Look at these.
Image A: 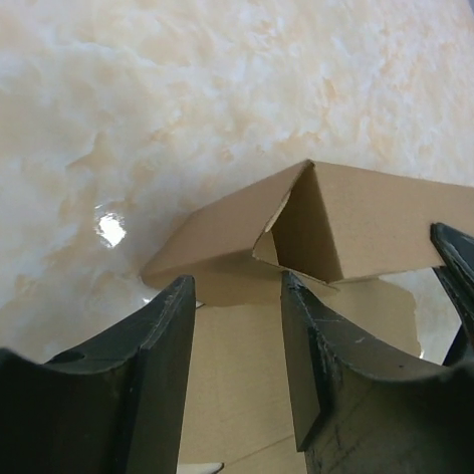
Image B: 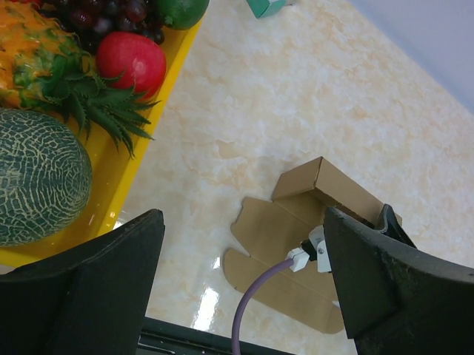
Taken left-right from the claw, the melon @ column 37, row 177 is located 15.5 centimetres left.
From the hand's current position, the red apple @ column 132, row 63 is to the left.
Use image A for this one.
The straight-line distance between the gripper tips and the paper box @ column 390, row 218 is 8.1 centimetres.
